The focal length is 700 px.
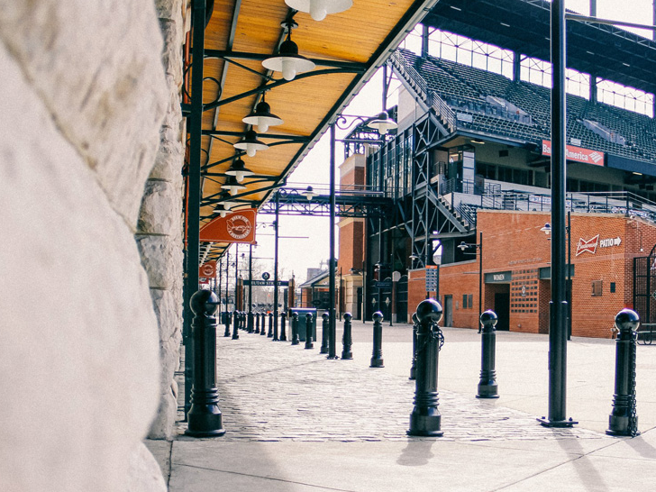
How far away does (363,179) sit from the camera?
63.3m

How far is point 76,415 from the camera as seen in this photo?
0.71 meters

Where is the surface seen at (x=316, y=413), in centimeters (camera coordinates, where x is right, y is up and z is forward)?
(-12, -175, 738)

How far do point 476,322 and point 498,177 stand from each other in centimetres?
1162

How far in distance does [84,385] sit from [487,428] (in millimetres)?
6351

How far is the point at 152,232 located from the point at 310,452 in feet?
6.61

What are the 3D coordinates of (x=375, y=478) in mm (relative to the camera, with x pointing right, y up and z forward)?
(305, -1497, 4514)

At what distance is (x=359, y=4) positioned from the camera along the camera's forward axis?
7.29 m

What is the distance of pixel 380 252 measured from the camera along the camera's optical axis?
56922 millimetres

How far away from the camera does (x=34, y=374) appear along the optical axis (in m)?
0.62

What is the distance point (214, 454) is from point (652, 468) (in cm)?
317

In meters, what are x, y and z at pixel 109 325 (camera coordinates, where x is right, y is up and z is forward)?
(-0.25, -0.09, 0.82)

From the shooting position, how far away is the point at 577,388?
10.1 m

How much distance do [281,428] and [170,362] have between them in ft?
4.94

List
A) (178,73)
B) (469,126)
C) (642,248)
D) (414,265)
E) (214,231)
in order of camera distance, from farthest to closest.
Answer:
1. (414,265)
2. (469,126)
3. (642,248)
4. (214,231)
5. (178,73)

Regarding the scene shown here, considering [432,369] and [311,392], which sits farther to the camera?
[311,392]

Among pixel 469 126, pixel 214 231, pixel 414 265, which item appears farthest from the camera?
pixel 414 265

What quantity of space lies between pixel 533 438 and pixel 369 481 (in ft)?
7.63

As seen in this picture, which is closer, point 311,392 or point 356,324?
point 311,392

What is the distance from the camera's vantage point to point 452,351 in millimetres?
18800

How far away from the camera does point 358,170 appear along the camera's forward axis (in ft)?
210

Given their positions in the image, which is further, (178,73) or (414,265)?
(414,265)

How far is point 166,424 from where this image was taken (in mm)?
5602
